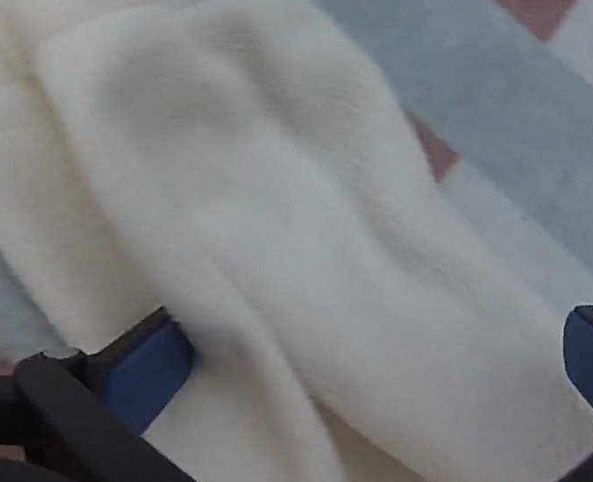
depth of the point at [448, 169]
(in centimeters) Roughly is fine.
20 cm

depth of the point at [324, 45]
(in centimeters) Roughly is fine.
17 cm

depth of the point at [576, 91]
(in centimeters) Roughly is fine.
22 cm

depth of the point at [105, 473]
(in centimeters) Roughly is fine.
7 cm

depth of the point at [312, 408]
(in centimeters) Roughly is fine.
15 cm

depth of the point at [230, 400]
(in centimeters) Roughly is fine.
15 cm

